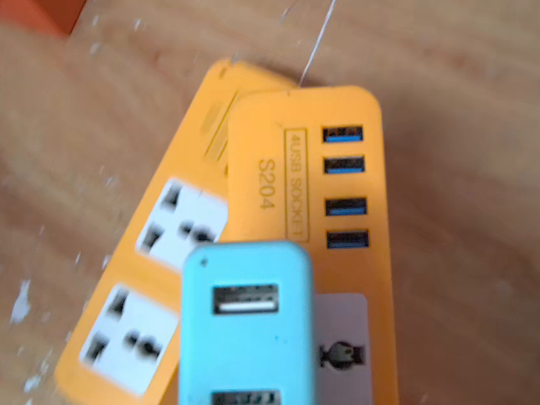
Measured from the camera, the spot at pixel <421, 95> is 23cm away.
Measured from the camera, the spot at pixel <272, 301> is 9cm away.
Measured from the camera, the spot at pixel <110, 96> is 26cm away.
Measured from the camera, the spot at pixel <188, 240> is 19cm away.
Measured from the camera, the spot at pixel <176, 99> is 26cm away.
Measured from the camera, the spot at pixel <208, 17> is 27cm away.
